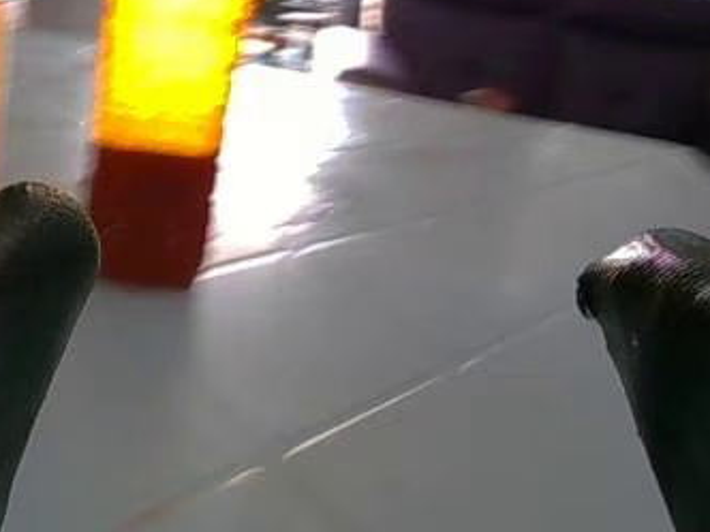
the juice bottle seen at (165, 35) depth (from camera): 31 cm
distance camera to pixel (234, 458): 25 cm
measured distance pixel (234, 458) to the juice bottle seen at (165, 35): 16 cm
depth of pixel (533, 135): 75 cm
